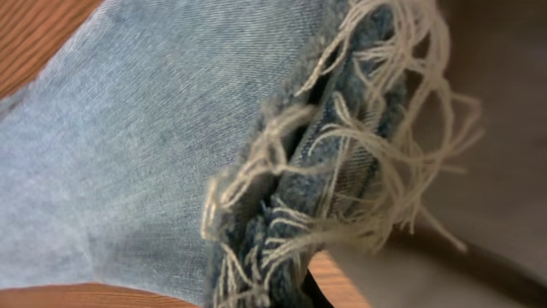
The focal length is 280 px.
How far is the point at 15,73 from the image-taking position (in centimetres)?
20.7

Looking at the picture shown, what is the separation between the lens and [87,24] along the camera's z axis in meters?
0.166

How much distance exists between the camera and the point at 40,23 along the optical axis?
0.587 ft

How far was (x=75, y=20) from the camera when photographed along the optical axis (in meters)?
0.169

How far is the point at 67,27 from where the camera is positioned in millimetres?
173

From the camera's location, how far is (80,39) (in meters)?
0.172

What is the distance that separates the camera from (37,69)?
0.651 feet

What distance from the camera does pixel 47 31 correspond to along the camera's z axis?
0.180 metres

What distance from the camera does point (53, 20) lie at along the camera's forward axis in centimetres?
17.4
